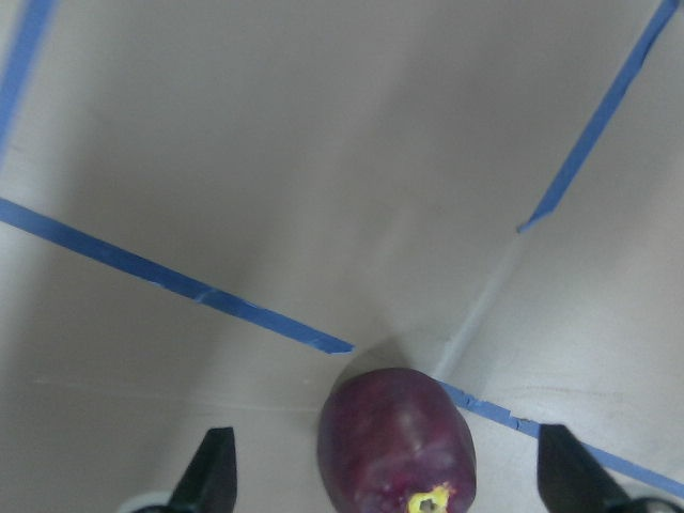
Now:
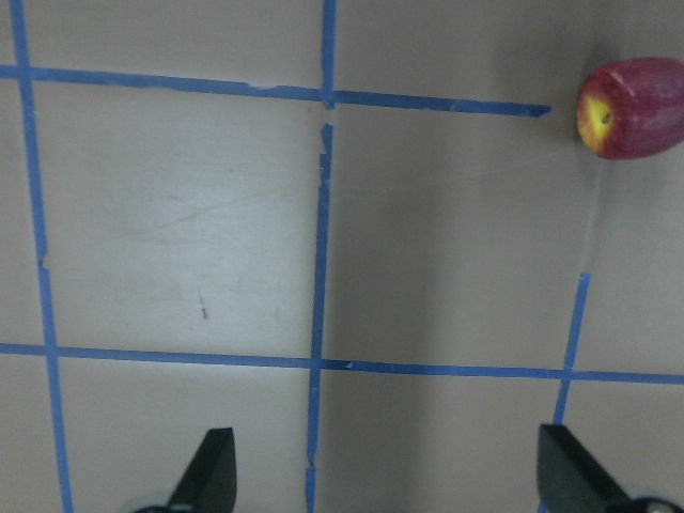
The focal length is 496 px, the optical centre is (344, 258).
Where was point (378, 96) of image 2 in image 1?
[212, 295]
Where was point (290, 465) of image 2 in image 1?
out of view
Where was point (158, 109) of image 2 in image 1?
out of view
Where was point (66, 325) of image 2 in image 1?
out of view
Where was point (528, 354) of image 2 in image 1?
out of view
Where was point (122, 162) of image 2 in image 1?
out of view
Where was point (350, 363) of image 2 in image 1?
out of view
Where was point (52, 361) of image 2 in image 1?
out of view
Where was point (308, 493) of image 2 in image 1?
out of view
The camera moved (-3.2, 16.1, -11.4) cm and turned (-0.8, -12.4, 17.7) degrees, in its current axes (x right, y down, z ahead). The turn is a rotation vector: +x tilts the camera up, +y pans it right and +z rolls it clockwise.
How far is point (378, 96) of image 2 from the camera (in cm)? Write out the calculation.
In image 1: (212, 295)
Lens distortion: small
Without the rotation = (212, 295) rotated by (0.8, 12.4, -17.7) degrees = (336, 308)
Parallax in y = 308 − 96 = 212 px
Pixels from centre = 308 − 258 = 50 px
Depth = (focal length × move down − pixels from centre × move ahead) ÷ parallax = (496 × 16.1 − 50 × (-11.4)) ÷ 212 = (7985.6 − (-570)) ÷ 212 = 8555.6 ÷ 212 = 40.4 cm
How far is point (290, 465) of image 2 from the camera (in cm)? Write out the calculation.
In image 1: out of view, so can't triangulate
Depth by eye ≈ 49.1 cm
